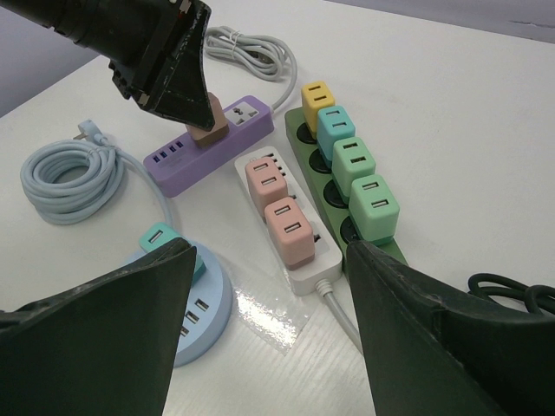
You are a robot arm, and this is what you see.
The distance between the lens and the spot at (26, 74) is 579 mm.
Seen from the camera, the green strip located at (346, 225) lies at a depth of 296 mm.
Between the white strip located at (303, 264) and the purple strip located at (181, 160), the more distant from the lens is the purple strip.
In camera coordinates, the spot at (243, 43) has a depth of 502 mm.
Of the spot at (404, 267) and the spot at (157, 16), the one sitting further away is the spot at (157, 16).
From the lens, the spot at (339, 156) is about 284 mm away.
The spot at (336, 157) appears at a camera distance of 289 mm.
